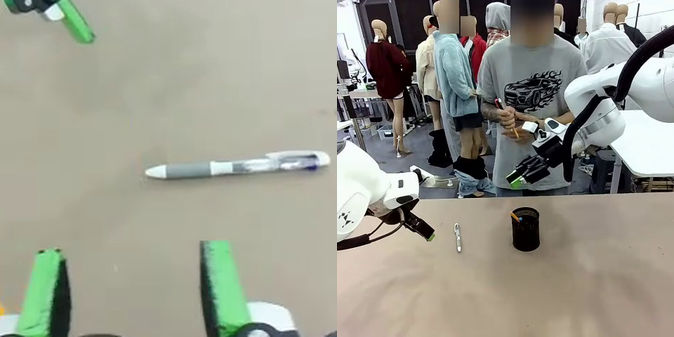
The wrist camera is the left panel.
The distance between the lens and the point at (92,329) is 0.325 m.
The distance between the lens and the point at (245,247) is 0.347 m.
The distance between the lens and the point at (291,9) is 0.488 m.
